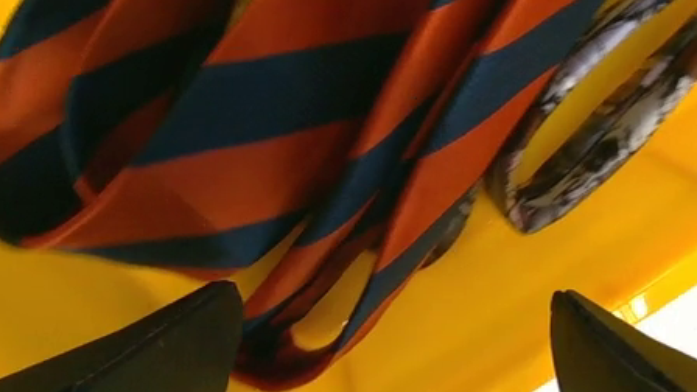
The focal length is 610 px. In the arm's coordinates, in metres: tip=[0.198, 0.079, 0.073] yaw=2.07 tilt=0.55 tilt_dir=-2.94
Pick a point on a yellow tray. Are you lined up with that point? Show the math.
Yellow tray: at (433, 388)
Going straight down, the gripper lands at: (389, 287)
Error right in the image ≈ 0.014 m
Error up in the image ≈ -0.037 m
Image right, in the arm's axes = (cos(yaw), sin(yaw)) = (cos(2.07), sin(2.07)) = (-0.479, 0.878)
Image up, in the arm's axes = (-sin(yaw), cos(yaw)) = (-0.878, -0.479)
Move = error right * image right + error up * image up = 0.014 * (-0.479, 0.878) + (-0.037) * (-0.878, -0.479) = (0.026, 0.030) m
Target = tip + move = (0.198, 0.079) + (0.026, 0.030) = (0.224, 0.109) m
Length of the move = sqrt(0.026^2 + 0.030^2) = 0.040 m
Lined up (within 0.02 m)? 0.040 >= 0.02, so no
